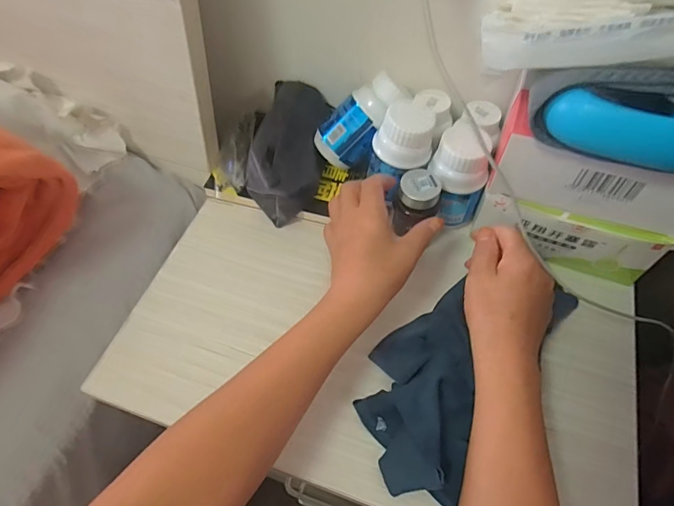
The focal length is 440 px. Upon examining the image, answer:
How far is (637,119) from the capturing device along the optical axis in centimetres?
31.6

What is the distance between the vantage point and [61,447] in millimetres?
399

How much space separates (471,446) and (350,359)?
0.424 feet

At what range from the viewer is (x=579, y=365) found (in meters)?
0.413

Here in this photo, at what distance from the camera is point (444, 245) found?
0.485 m

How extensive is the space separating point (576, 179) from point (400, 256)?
0.553ft

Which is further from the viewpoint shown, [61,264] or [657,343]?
[657,343]

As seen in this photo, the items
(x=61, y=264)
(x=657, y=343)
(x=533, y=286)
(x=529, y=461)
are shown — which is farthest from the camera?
(x=657, y=343)

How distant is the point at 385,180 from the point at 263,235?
0.610 feet

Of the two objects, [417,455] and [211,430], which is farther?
[417,455]

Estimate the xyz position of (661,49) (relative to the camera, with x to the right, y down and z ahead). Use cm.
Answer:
(21.4, -13.4, 28.3)

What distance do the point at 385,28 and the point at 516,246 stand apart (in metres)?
0.267

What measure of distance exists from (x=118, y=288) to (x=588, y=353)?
1.560 ft

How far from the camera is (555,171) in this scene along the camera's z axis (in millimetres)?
374

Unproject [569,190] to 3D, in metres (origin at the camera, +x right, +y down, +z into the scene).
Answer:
(0.208, -0.056, 0.386)

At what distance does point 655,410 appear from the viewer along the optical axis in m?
0.497

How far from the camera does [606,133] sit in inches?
12.94

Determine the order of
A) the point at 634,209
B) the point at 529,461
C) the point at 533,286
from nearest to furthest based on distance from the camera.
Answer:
the point at 529,461, the point at 533,286, the point at 634,209

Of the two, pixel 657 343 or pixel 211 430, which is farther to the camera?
pixel 657 343

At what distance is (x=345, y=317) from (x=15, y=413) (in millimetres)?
313

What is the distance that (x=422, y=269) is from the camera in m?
0.464

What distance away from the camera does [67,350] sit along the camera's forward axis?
421mm

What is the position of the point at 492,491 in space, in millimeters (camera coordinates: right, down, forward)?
(109, 167, 303)
